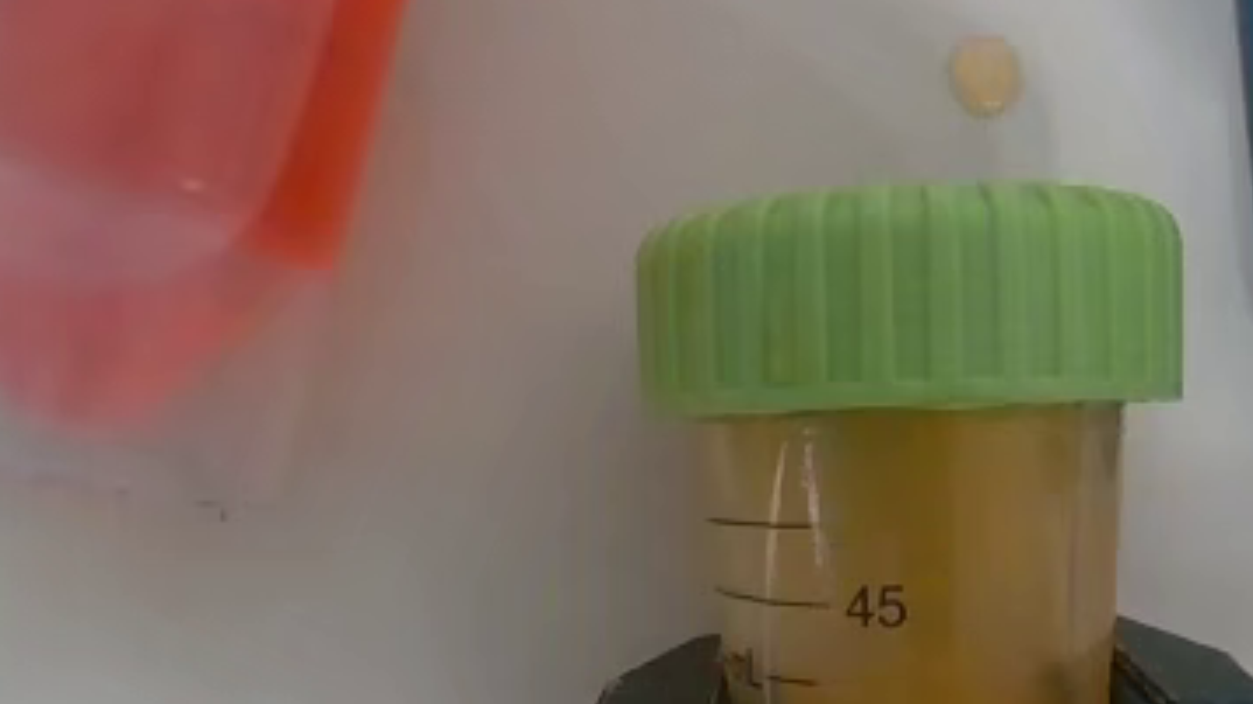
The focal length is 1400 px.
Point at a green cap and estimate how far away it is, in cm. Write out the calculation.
Location: (971, 295)
Edges: (643, 307), (1181, 288)
Apparent size = sqrt((1181 - 643)^2 + (307 - 288)^2) = 538 px
Real size ≈ 3.2 cm
Distance = focal length * real size / apparent size = 1400 * 3.2 / 538 = 8.3 cm
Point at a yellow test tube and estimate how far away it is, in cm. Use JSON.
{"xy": [908, 366], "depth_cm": 7.8}
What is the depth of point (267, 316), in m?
0.093
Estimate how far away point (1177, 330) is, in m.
0.085
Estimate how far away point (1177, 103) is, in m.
0.104
